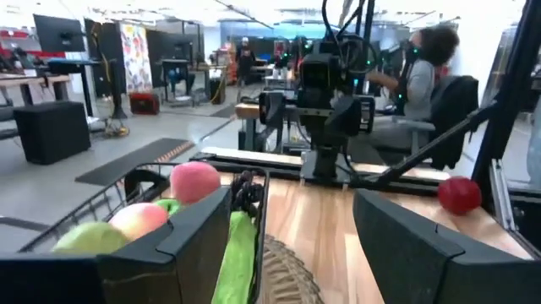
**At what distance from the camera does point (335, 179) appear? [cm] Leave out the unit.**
69.1

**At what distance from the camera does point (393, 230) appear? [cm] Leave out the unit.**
7.7

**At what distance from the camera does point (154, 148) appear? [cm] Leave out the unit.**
330.7

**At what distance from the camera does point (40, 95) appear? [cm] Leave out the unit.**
310.6

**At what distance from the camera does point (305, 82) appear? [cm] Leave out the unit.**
43.6

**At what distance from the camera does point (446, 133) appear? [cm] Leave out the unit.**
62.7

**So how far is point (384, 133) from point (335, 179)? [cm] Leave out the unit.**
111.6

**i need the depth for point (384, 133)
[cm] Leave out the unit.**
166.0

